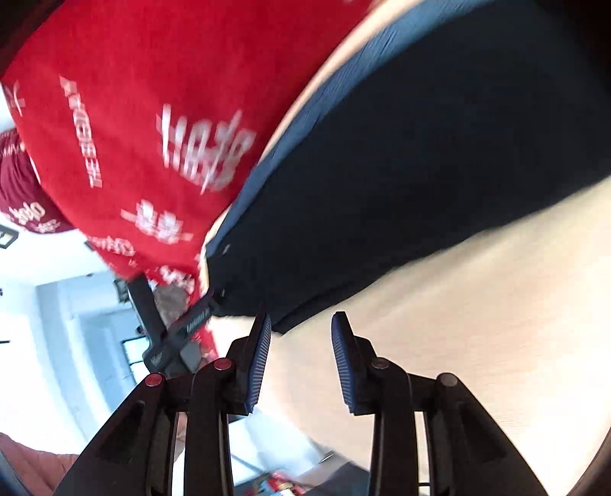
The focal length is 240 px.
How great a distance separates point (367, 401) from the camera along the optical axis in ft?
0.227
